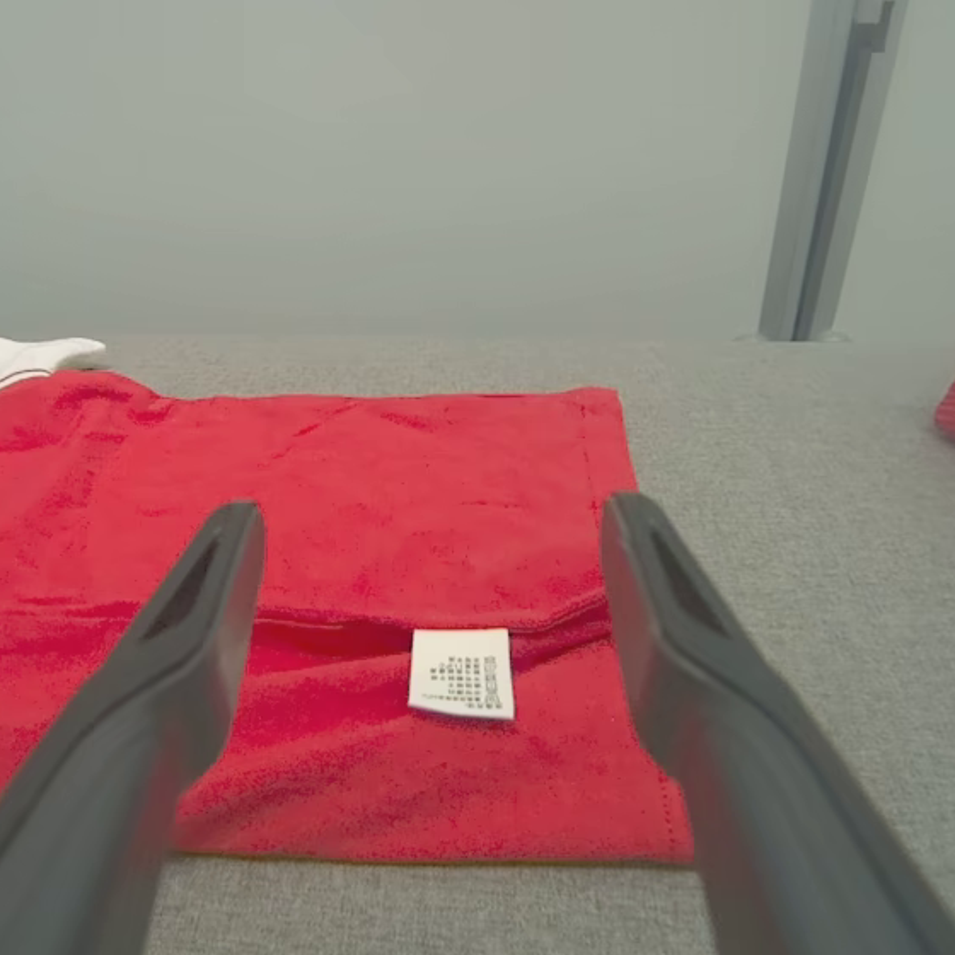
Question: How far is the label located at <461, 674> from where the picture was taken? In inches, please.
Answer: Approx. 8.5in.

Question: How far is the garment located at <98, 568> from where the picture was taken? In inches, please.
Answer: Approx. 11.0in.

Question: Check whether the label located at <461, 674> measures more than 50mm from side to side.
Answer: No.

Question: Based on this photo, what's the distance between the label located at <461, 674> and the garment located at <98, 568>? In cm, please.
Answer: Approx. 13.4cm.

